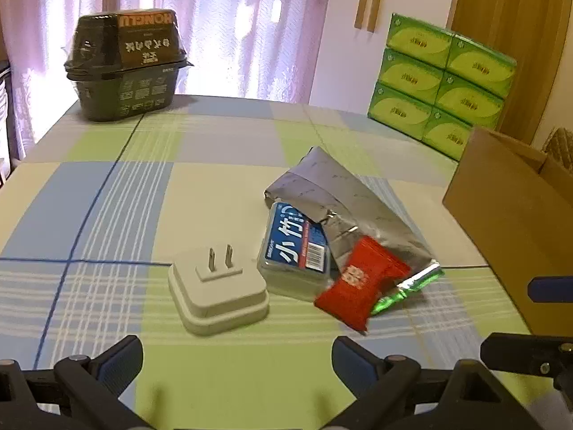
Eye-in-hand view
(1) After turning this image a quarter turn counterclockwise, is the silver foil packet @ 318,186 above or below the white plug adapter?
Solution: above
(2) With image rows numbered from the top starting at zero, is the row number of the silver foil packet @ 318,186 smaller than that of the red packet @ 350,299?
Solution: yes
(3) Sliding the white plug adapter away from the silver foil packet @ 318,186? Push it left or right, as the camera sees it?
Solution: left
